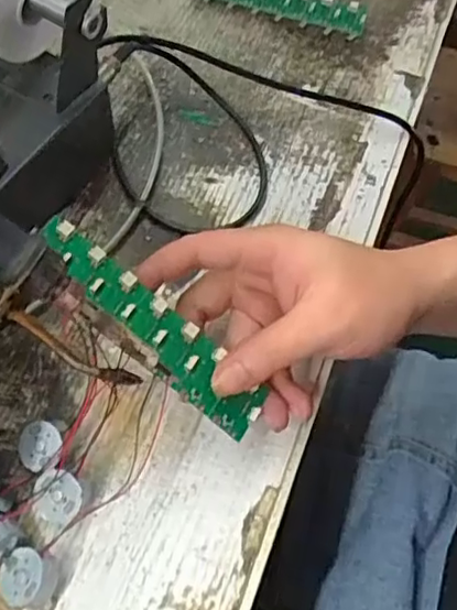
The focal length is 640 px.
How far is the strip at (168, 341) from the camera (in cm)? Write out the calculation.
Edge pixels: (41, 228), (255, 420)
Real size ≈ 14.0 cm
Size in the image = √((255 - 41)² + (420 - 228)²) = 288 px
Depth = focal length × real size / size in the image = 640 × 14.0 / 288 = 31.1 cm
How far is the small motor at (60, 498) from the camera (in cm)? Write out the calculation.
Edge pixels: (58, 469), (58, 528)
Real size ≈ 2.9 cm
Size in the image = 528 - 469 = 59 px
Depth = focal length × real size / size in the image = 640 × 2.9 / 59 = 31.5 cm
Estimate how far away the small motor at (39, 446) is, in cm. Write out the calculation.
Edge pixels: (37, 420), (37, 473)
Real size ≈ 2.6 cm
Size in the image = 473 - 420 = 53 px
Depth = focal length × real size / size in the image = 640 × 2.6 / 53 = 31.4 cm
